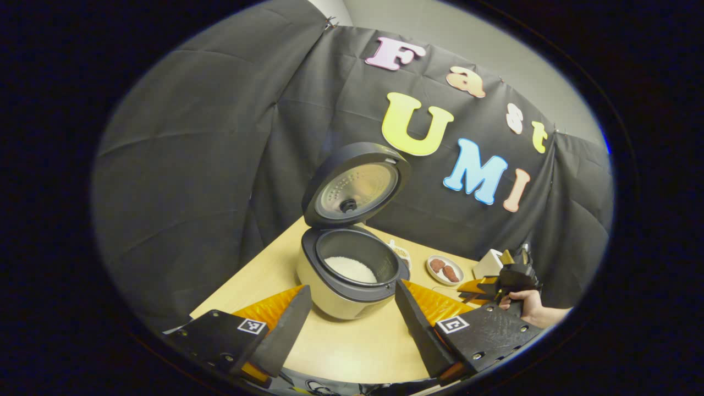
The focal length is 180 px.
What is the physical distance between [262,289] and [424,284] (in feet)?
1.881

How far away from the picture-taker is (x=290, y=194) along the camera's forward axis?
90.4 cm

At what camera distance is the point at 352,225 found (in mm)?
529

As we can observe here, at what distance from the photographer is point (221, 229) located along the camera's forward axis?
669 millimetres

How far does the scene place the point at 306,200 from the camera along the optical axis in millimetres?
349

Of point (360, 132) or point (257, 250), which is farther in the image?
point (257, 250)

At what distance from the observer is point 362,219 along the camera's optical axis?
1.706 feet

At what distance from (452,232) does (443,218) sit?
0.137 meters

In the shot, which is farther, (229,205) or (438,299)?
(229,205)

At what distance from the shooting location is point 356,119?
782 mm

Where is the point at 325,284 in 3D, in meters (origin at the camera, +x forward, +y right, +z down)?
(0.301, -0.051, 0.178)

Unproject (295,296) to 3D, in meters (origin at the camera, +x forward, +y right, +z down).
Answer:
(0.116, -0.045, 0.084)

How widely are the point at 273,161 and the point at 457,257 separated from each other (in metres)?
1.205

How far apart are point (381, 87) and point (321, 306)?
1033 millimetres

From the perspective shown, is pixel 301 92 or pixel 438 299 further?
pixel 301 92

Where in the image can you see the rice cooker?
(346, 275)

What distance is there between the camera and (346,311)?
0.297 m

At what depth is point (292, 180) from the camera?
2.877 ft
